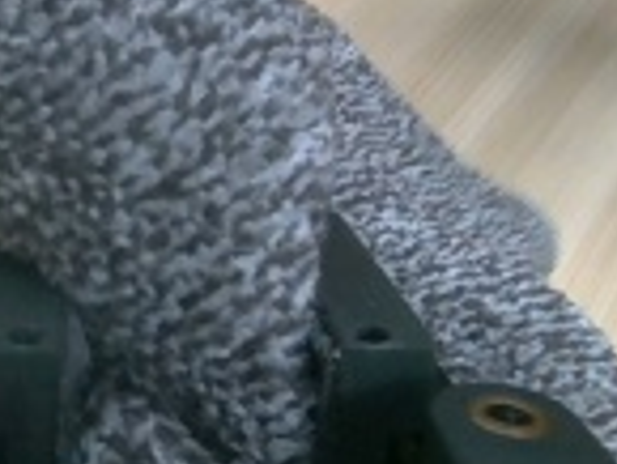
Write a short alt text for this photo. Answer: A blurry close-up of mottled grey fabric on a light wood-grain surface, with dark gripper jaws at the bottom.
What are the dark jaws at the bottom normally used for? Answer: They are used for grasping and holding objects.
Would pixel column 202, row 31 be more than 6 inches from the camera in this shot? Answer yes or no. Answer: no
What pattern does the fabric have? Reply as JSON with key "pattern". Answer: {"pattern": "mottled light and dark grey"}
